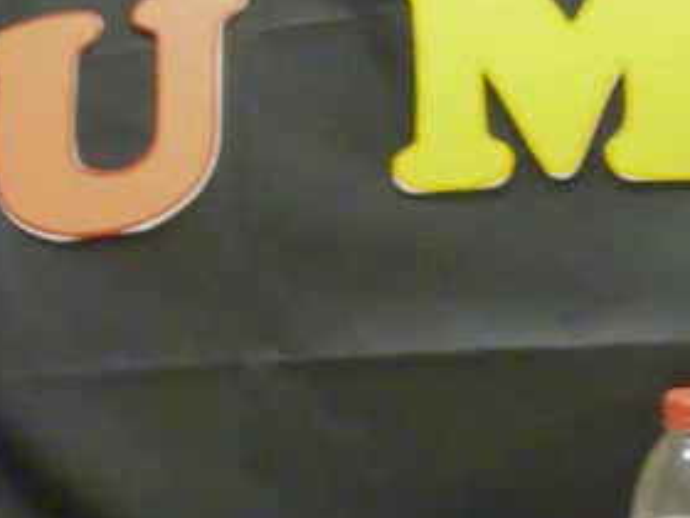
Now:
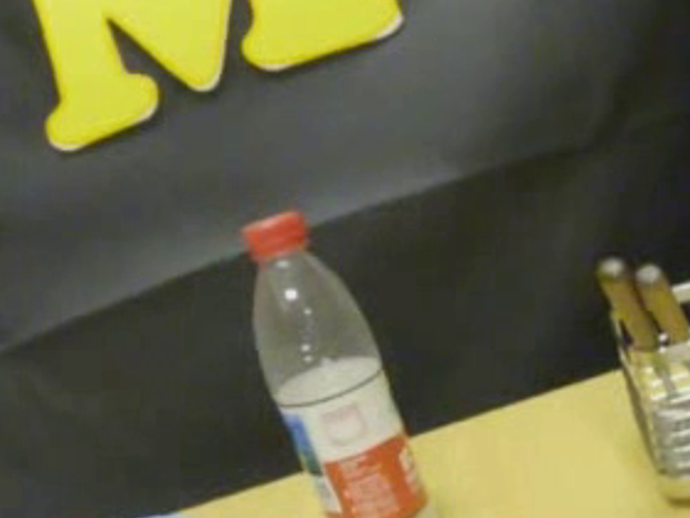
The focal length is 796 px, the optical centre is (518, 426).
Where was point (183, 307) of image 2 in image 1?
[478, 375]
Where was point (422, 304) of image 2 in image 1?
out of view
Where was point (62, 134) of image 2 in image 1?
[407, 174]
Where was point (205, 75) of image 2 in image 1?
[564, 163]
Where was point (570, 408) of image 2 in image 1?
out of view
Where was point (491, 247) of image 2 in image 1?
out of view
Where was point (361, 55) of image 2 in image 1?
out of view
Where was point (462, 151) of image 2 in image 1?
out of view
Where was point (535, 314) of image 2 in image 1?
out of view
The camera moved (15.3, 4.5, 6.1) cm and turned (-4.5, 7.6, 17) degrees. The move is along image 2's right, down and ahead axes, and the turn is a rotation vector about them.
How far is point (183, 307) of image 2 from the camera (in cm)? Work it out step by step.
In image 1: (478, 375)
Lens distortion: too large to triangulate
Depth by eye ~ 68.6 cm
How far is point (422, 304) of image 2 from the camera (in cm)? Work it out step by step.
In image 1: out of view, so can't triangulate
Depth by eye ~ 73.2 cm
